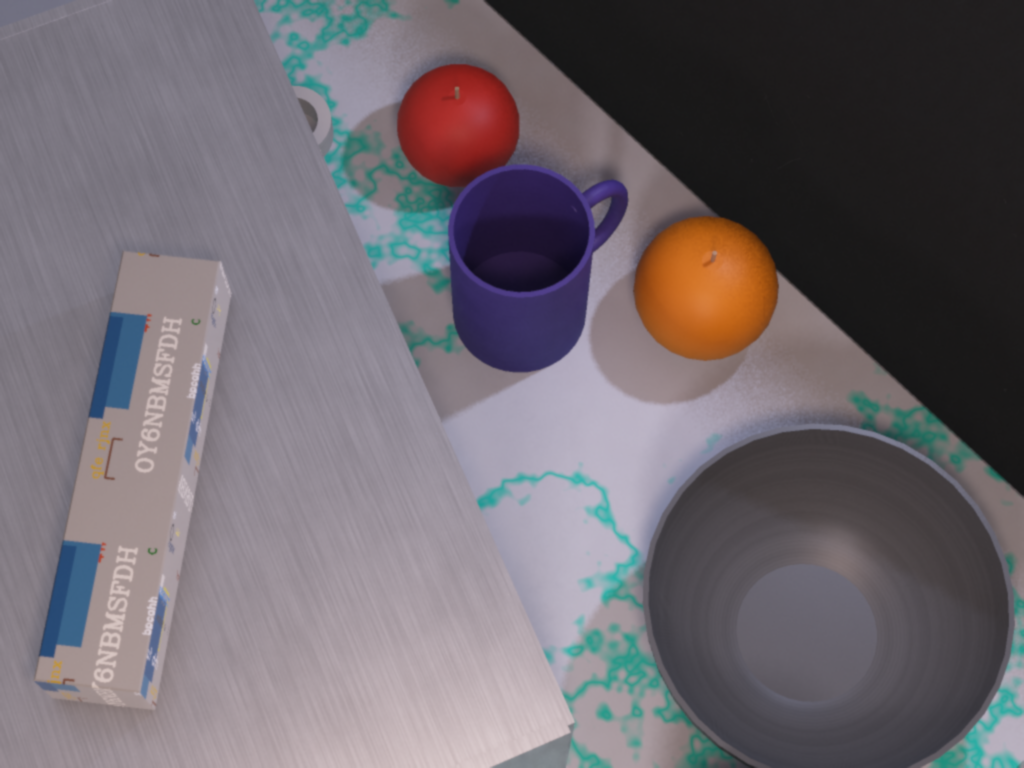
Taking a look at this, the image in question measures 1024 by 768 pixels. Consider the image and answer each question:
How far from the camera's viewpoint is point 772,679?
104.4cm

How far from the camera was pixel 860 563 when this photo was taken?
1.065 metres

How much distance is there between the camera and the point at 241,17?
92.7 cm

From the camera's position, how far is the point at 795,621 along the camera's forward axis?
1.056 m

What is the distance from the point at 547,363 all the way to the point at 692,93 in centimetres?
33.5

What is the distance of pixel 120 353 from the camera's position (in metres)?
0.823

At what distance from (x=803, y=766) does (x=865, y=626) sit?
10.0cm

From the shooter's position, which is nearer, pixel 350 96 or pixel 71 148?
pixel 71 148

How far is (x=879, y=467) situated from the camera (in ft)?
3.404

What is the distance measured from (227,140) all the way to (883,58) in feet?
1.411

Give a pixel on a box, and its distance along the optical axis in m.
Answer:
(135, 483), 0.802 m

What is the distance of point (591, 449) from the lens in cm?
109.6

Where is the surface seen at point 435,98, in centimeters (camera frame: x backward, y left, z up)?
(-110.3, 4.5, 16.8)

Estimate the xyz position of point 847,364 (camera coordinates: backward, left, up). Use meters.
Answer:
(-1.117, -0.200, 0.012)

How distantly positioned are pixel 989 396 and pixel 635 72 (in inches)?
13.94

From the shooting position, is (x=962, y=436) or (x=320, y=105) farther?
(x=962, y=436)

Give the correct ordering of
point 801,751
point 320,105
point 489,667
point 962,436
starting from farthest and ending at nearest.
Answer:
point 962,436, point 320,105, point 801,751, point 489,667

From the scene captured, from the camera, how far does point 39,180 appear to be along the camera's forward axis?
895 mm
